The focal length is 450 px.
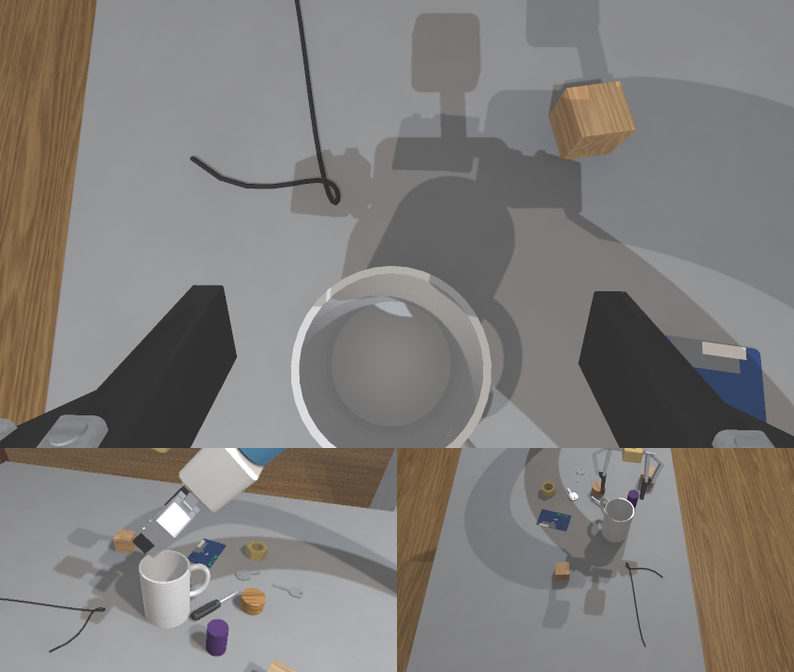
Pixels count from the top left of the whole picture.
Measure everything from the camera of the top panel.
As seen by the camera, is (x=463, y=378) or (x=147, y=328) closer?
(x=463, y=378)

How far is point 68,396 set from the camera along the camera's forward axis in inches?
9.88

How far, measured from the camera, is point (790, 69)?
320 mm

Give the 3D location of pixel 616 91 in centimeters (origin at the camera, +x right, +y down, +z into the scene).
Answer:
(13.4, -8.1, 27.3)

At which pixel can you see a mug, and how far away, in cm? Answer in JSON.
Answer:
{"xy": [391, 364], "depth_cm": 25.5}

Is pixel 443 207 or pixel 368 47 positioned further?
pixel 368 47

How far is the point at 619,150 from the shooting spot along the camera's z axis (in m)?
0.300

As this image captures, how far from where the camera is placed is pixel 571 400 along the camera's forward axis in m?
0.254

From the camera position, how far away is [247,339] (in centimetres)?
26.1

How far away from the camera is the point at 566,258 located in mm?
278

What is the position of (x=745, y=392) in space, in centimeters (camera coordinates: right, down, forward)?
(19.9, 9.7, 25.6)

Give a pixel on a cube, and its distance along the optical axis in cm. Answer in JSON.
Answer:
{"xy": [591, 120], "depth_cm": 26.7}

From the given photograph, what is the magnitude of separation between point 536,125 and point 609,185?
0.062 meters

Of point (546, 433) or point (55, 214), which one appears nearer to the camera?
point (546, 433)

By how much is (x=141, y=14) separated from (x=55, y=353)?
0.238m

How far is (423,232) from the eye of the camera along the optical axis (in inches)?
11.07

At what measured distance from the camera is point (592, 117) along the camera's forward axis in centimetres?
26.8

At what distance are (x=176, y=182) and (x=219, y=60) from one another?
0.313ft

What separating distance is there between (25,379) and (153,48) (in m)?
1.162
